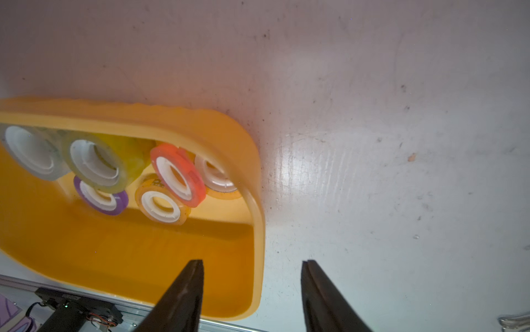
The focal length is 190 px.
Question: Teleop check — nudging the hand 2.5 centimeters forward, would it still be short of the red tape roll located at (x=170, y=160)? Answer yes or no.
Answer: Yes.

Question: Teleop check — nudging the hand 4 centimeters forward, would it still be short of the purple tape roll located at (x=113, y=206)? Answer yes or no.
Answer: Yes.

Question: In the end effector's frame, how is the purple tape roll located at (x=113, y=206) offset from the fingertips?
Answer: Left: 15.7 centimeters / down: 3.8 centimeters / forward: 9.7 centimeters.

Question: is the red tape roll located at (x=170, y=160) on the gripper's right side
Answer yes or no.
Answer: No.

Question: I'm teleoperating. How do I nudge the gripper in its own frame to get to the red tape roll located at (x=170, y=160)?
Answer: Left: 6.5 centimeters / up: 3.0 centimeters / forward: 6.0 centimeters.

